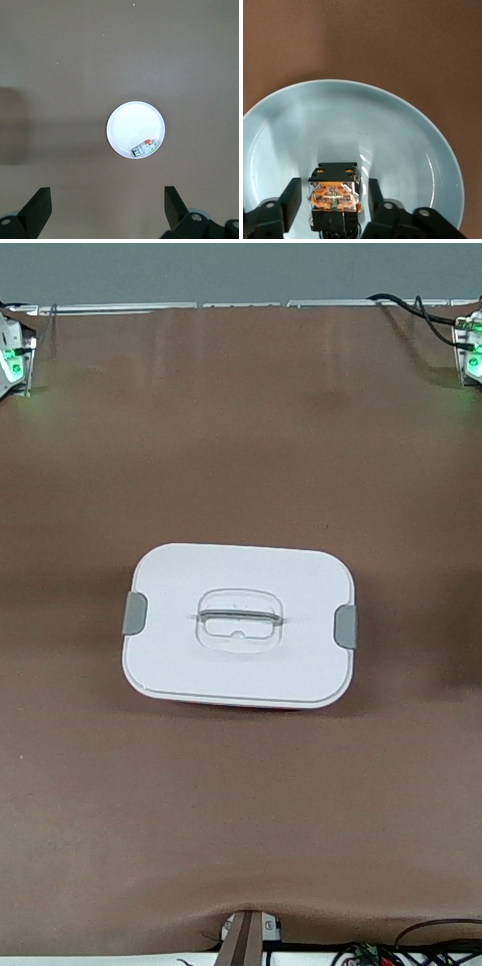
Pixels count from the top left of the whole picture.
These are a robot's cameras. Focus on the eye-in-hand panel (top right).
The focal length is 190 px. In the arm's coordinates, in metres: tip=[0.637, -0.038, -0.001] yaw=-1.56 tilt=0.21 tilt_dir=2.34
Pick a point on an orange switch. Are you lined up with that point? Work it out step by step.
Orange switch: pixel (333, 194)
Spot straight below the gripper: (333, 194)
Error right in the picture ≈ 0.006 m
Error up in the picture ≈ 0.020 m
Picture right, in the arm's axes = (cos(yaw), sin(yaw)) = (cos(-1.56), sin(-1.56)) = (0.011, -1.000)
Picture up, in the arm's axes = (-sin(yaw), cos(yaw)) = (1.000, 0.011)
Move = error right · picture right + error up · picture up = 0.006 · (0.011, -1.000) + 0.020 · (1.000, 0.011) = (0.020, -0.006) m
Target = tip + move = (0.637, -0.038) + (0.020, -0.006) = (0.657, -0.044) m
Distance to move = √(0.020² + (-0.006)²) = 0.021 m
Lined up (within 0.02 m)? 0.021 ≥ 0.02, so no
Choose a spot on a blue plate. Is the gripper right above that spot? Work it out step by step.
Blue plate: pixel (260, 144)
Spot straight below the gripper: (333, 194)
Error right in the picture ≈ -0.060 m
Error up in the picture ≈ 0.046 m
Picture right, in the arm's axes = (cos(yaw), sin(yaw)) = (cos(-1.56), sin(-1.56)) = (0.011, -1.000)
Picture up, in the arm's axes = (-sin(yaw), cos(yaw)) = (1.000, 0.011)
Move = error right · picture right + error up · picture up = -0.060 · (0.011, -1.000) + 0.046 · (1.000, 0.011) = (0.045, 0.061) m
Target = tip + move = (0.637, -0.038) + (0.045, 0.061) = (0.682, 0.023) m
Distance to move = √(0.045² + 0.061²) = 0.076 m
Lined up (within 0.02 m)? 0.076 ≥ 0.02, so no
